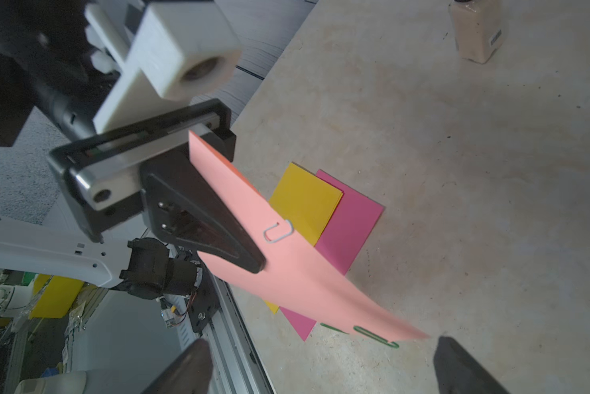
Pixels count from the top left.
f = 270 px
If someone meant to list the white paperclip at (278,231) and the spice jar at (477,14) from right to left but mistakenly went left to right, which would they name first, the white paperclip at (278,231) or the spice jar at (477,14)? the white paperclip
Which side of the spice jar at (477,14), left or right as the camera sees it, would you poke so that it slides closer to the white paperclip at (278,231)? right
